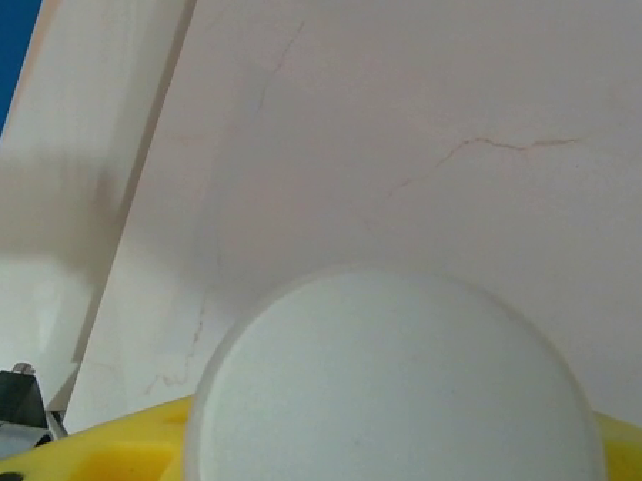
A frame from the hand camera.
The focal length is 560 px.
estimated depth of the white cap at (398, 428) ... 5.6 centimeters
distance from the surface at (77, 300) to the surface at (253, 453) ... 69.5 centimeters
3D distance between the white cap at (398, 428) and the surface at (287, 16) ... 47.9 centimeters
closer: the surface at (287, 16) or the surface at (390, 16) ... The surface at (390, 16)
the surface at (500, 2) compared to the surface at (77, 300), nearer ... The surface at (500, 2)
